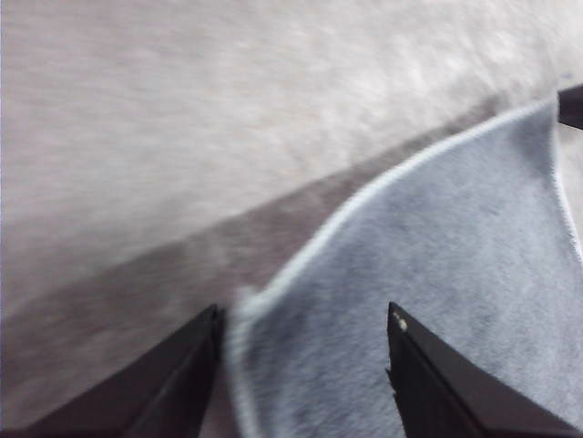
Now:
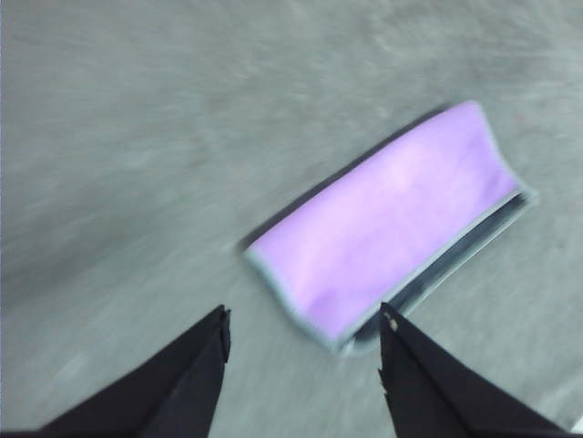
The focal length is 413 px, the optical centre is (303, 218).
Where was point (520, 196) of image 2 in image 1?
out of view
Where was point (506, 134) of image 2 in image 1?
out of view
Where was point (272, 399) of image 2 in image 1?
out of view
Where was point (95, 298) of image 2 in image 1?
out of view
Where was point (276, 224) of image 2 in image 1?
out of view
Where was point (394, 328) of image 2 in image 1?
on the gripper
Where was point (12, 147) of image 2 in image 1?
out of view
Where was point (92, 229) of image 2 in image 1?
out of view
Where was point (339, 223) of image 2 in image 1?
out of view
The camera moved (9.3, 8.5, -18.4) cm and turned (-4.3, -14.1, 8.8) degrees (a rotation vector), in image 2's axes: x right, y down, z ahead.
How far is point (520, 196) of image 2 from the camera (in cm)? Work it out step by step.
In image 1: out of view, so can't triangulate
Estimated depth ≈ 38.9 cm
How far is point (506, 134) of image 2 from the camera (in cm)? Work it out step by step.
In image 1: out of view, so can't triangulate
Estimated depth ≈ 41.8 cm
